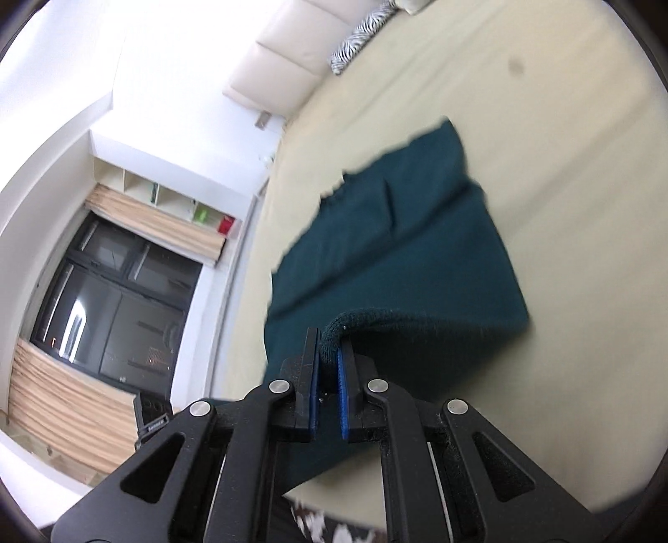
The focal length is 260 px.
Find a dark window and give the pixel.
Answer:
(113, 301)

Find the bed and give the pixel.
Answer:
(564, 209)

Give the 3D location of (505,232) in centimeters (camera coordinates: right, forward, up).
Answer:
(16.4, 19.6, 4.3)

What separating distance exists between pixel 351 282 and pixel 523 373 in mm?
263

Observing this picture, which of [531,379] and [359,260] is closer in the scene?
[531,379]

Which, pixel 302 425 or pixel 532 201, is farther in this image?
pixel 532 201

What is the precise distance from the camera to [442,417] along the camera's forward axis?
0.068 m

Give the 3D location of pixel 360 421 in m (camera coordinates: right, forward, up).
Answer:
(0.010, 0.070, -0.043)

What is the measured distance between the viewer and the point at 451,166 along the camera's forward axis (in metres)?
0.265

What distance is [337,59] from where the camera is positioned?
1274 millimetres

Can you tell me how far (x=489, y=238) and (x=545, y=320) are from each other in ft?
0.308

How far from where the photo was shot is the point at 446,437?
6.2 centimetres

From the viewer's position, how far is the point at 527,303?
0.161 m

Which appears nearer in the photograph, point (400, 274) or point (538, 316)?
point (538, 316)

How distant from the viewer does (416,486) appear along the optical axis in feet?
0.138

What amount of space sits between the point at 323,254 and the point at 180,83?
2.714 m

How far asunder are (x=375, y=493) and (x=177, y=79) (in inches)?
121.48

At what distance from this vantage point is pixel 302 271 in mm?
500

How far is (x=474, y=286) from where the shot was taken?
20.7 centimetres
